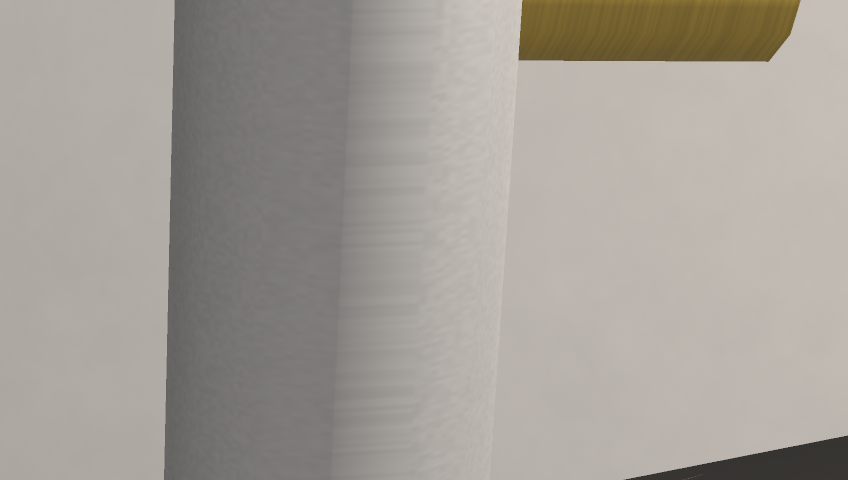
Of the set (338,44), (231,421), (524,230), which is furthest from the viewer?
(524,230)

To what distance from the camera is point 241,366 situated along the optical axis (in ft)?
1.509

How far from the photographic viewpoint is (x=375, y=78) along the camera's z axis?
0.439 meters

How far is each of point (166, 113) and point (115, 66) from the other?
70mm

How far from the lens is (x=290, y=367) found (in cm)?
45.6

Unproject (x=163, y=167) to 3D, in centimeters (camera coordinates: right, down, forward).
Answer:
(-26.1, -7.3, 262.7)

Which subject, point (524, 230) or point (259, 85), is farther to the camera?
point (524, 230)

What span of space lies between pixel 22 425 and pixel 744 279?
2.483ft

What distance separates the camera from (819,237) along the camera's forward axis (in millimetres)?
2502

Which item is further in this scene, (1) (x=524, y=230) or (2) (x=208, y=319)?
(1) (x=524, y=230)

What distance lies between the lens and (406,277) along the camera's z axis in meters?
0.453

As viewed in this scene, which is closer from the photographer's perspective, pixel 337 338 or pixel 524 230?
pixel 337 338

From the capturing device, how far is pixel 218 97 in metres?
0.448

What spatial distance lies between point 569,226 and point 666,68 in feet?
0.593

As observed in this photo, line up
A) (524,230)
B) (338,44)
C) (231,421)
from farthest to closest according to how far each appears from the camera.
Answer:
(524,230) > (231,421) > (338,44)

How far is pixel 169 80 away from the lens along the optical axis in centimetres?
261.4

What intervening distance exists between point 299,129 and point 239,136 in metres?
0.012

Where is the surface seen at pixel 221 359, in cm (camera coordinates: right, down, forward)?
(-3.6, 2.1, 46.2)

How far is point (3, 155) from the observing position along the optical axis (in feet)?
8.727

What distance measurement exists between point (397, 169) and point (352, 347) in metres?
0.033

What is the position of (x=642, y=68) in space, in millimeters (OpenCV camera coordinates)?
(210, -165, 2516)

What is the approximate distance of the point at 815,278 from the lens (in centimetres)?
250.8

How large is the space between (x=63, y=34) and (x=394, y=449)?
2210 millimetres
